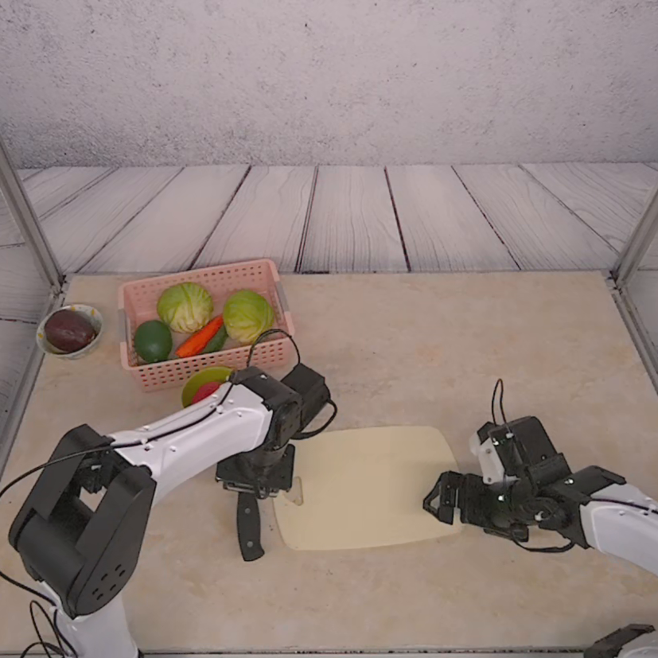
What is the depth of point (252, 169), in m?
1.085
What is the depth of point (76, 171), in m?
1.086
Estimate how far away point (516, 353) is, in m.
1.109
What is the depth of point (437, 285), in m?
1.234
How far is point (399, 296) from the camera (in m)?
1.214
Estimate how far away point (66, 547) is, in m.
0.478
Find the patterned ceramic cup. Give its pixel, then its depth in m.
(68, 331), 1.065 m
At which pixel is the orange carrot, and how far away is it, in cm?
(201, 336), 111.1 cm
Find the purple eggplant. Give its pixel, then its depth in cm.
(67, 330), 106.8 cm
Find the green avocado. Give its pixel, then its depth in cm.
(152, 341), 107.0 cm
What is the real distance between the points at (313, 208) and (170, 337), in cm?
36.2
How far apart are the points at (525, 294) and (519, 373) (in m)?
0.209
